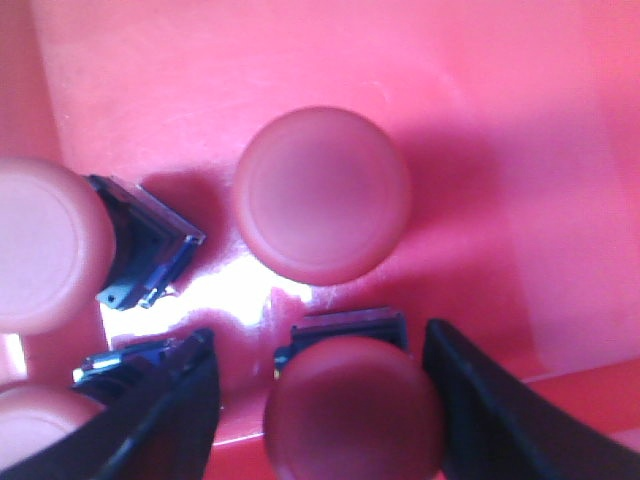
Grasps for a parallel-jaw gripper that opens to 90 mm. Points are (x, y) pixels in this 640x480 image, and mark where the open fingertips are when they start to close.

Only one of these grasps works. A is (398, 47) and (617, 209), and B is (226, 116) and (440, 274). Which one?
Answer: B

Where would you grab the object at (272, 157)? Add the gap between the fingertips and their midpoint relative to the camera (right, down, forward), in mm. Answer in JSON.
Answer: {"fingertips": [[213, 240], [436, 171]], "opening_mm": 62, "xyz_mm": [2, -6, 131]}

